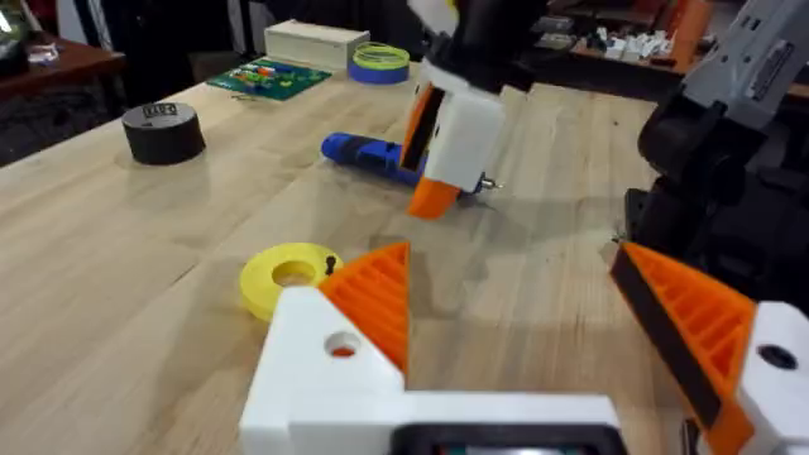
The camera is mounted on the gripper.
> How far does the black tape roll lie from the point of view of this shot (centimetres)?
The range from the camera to the black tape roll is 54.7 cm.
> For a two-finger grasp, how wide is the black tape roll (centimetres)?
The physical width of the black tape roll comes out to 8.4 cm.
